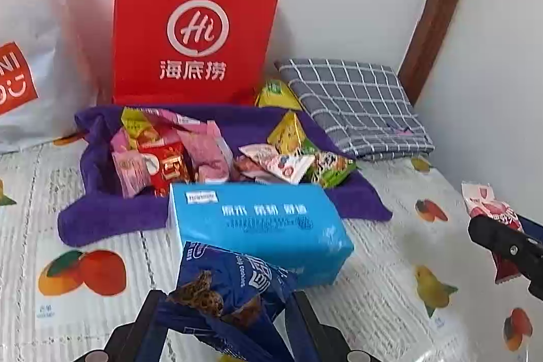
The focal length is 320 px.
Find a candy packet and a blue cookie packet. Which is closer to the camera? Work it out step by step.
Candy packet: at (480, 199), depth ≈ 16.6 cm
Blue cookie packet: at (227, 301), depth ≈ 11.2 cm
Comparison: 11.2 < 16.6
Answer: blue cookie packet
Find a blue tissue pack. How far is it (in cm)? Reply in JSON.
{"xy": [292, 227], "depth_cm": 26.0}
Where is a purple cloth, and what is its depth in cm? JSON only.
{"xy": [102, 213], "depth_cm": 27.5}
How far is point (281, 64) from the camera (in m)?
0.525
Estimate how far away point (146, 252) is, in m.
0.289
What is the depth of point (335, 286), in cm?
29.7
